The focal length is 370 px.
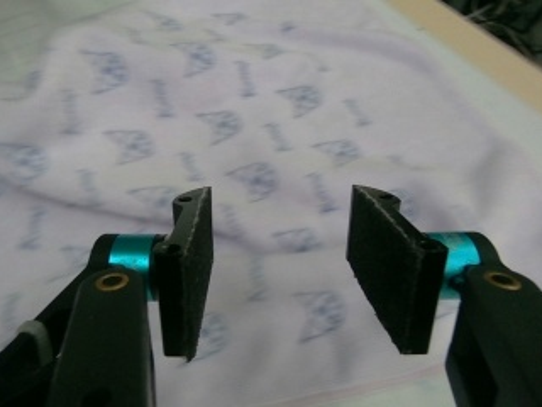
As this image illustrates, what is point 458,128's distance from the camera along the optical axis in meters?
0.260

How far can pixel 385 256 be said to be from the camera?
88 millimetres

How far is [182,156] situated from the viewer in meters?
0.227

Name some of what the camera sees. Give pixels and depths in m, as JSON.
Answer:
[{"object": "cloth", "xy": [139, 128], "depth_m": 0.236}]

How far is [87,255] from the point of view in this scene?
19.1 centimetres

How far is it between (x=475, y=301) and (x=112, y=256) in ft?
0.232

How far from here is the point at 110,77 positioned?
0.842 ft

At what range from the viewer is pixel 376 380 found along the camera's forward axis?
177 mm

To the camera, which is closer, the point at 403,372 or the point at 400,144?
the point at 403,372

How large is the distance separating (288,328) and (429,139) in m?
0.158

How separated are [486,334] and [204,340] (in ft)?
0.459

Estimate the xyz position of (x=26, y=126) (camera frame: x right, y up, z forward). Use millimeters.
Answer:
(-161, 51, 229)

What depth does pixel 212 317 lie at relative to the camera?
0.182 metres

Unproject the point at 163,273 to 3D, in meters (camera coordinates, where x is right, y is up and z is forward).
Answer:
(-0.022, -0.014, 0.073)

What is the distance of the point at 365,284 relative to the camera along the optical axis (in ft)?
0.328

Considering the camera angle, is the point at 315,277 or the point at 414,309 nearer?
the point at 414,309

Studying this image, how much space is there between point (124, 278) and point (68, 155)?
187mm

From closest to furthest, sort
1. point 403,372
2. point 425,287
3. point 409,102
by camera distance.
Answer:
point 425,287
point 403,372
point 409,102
